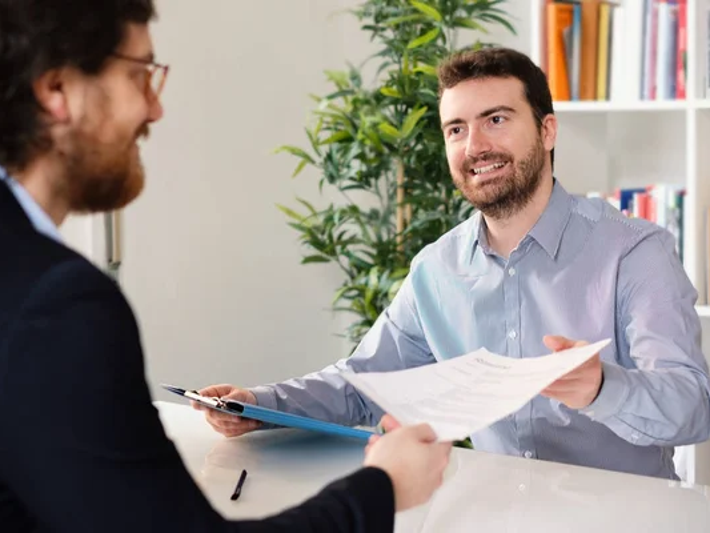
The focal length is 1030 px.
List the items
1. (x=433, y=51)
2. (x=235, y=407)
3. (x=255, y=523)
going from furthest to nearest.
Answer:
(x=433, y=51) > (x=235, y=407) > (x=255, y=523)

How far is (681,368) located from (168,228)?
82.2 inches

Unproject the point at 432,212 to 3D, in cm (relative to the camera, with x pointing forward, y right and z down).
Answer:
(314, 23, -16)

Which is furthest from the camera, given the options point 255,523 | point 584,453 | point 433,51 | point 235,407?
point 433,51

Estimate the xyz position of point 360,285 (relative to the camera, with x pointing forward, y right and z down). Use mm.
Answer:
(3207, 17, 60)

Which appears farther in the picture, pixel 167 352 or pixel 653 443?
pixel 167 352

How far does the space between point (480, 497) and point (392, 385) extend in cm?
22

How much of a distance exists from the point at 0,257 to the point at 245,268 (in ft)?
9.58

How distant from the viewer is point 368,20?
13.3ft

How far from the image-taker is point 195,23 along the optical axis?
3.45 m

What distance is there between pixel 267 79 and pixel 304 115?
0.71 ft

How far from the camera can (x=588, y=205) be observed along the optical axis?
2005mm

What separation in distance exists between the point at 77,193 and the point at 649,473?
4.28 ft

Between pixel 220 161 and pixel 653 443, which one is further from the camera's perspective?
pixel 220 161

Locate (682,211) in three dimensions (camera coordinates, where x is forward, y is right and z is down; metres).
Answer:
(2.83, 0.90, -0.15)

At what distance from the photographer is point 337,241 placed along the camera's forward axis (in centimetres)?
327

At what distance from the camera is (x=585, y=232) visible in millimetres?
1959

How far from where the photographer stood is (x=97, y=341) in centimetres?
77

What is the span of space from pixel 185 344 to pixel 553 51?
60.3 inches

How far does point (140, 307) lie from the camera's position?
10.9ft

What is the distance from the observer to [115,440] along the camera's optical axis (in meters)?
0.78

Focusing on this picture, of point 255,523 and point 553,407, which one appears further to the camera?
point 553,407

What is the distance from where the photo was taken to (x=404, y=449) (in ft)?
3.33
